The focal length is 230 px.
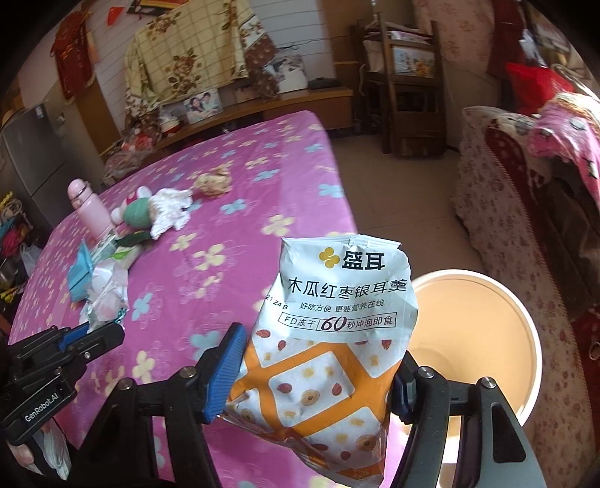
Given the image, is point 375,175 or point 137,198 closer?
point 137,198

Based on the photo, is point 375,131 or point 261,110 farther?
point 375,131

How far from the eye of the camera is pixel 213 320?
0.693ft

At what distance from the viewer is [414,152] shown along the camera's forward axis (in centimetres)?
112.1

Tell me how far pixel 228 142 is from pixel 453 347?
75.5 centimetres

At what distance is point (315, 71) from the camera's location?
1.17 meters

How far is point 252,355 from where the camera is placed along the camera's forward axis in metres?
0.10

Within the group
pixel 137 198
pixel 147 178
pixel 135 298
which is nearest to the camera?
pixel 135 298

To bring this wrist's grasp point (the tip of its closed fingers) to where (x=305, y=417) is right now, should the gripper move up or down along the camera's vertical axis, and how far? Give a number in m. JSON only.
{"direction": "down", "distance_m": 0.023}

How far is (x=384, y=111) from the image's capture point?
1.04m

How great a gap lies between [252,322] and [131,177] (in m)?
0.88

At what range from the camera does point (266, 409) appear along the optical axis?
81mm

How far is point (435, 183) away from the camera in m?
0.97

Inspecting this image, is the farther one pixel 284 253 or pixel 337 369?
pixel 284 253

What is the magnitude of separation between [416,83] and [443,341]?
1307 mm

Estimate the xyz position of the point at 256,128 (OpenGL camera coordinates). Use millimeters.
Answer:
(-144, 414, -600)

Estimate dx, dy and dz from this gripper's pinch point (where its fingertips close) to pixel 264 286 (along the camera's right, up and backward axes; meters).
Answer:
(-0.040, 0.015, -0.098)

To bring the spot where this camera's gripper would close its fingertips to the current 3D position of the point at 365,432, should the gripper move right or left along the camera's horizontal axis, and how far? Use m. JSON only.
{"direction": "right", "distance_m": 0.023}

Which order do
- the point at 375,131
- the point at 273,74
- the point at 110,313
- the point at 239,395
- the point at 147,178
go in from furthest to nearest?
1. the point at 375,131
2. the point at 273,74
3. the point at 147,178
4. the point at 110,313
5. the point at 239,395

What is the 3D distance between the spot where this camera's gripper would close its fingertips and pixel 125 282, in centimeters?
13.3

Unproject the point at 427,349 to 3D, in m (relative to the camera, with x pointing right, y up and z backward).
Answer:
(0.261, -0.178, -0.413)

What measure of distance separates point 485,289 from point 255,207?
0.36 meters

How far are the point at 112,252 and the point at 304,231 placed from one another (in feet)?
1.16

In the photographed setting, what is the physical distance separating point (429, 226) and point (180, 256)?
2.824 feet

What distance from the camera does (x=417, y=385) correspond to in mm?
70

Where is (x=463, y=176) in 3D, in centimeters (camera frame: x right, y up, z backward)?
(58.9, 32.7, -65.4)

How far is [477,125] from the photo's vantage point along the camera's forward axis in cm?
45.1
